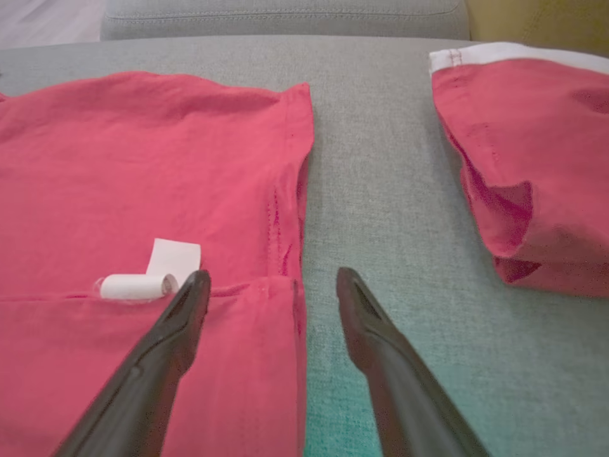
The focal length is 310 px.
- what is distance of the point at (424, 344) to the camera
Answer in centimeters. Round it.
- 13 cm.
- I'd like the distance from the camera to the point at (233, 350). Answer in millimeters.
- 112 mm.
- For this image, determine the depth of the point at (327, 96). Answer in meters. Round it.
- 0.22 m.
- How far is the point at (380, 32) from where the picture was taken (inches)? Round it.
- 17 in.
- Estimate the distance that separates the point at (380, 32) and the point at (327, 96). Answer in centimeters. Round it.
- 28 cm.
